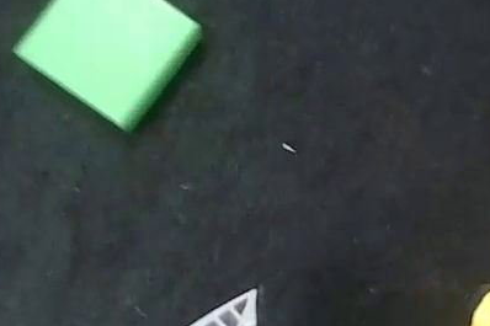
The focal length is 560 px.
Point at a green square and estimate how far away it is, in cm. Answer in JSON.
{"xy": [107, 38], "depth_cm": 15.5}
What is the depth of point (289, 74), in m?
0.166
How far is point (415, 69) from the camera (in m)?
0.170
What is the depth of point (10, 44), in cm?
16.0
